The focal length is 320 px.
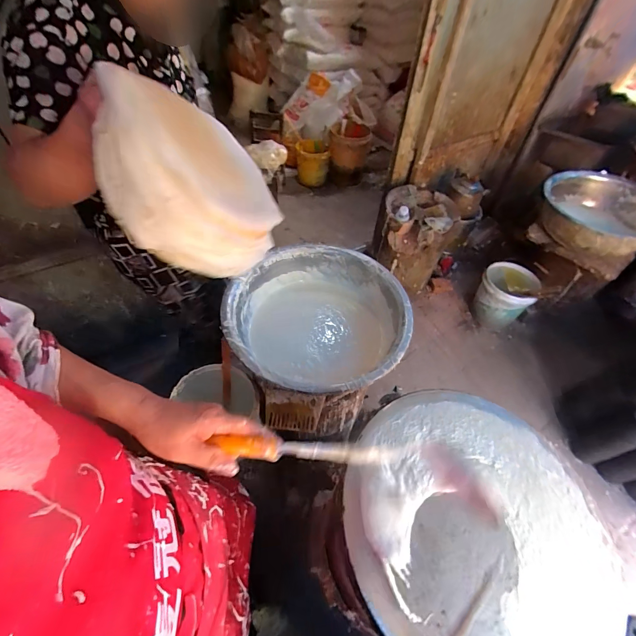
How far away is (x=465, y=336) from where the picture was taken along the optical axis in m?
1.776

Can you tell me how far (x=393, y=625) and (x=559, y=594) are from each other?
0.217 meters

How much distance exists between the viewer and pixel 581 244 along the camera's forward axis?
1.415 m

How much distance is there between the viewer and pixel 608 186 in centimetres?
154.4

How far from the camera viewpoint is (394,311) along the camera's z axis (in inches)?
37.41

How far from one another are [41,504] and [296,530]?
1.193m

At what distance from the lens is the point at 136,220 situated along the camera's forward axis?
44.9 centimetres

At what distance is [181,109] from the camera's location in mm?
482

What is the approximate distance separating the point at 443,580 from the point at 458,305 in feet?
5.304

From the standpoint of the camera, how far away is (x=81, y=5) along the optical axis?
54.2 cm

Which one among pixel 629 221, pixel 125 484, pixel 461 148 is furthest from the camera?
pixel 461 148

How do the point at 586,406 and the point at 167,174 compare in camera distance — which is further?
the point at 586,406

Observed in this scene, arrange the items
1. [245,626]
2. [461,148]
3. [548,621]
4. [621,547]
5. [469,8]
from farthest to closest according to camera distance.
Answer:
1. [461,148]
2. [469,8]
3. [621,547]
4. [245,626]
5. [548,621]

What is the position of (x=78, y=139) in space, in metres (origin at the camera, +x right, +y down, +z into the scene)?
(-0.413, -0.307, 0.559)

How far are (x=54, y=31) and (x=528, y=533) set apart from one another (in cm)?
101.8

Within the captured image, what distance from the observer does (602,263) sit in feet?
4.728

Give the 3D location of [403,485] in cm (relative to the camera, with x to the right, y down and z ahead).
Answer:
(12.1, 23.6, 45.7)

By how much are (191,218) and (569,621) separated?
2.315 feet

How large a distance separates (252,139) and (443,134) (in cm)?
132.9

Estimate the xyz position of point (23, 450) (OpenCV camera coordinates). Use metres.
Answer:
(-0.153, 0.069, 0.168)

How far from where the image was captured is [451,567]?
1.347 ft

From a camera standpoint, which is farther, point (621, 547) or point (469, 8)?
point (469, 8)
